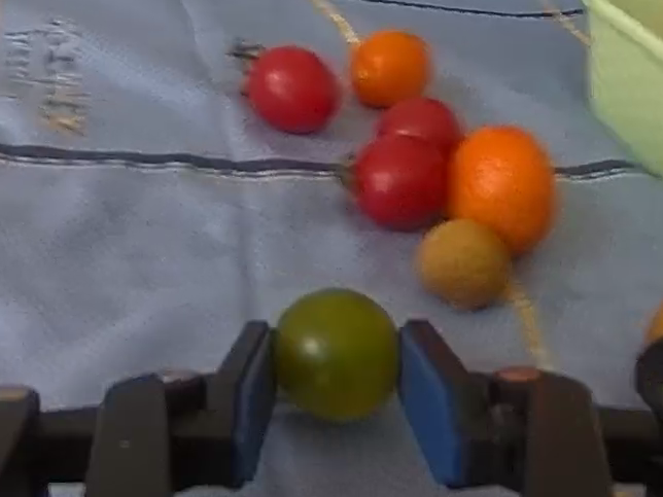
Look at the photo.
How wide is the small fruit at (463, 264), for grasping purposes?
around 2.6 centimetres
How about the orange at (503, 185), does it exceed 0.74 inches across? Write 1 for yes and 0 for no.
1
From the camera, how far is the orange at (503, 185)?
around 21.1 centimetres
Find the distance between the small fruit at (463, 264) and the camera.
around 20.2 centimetres
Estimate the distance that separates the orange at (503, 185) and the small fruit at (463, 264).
around 2.6 centimetres
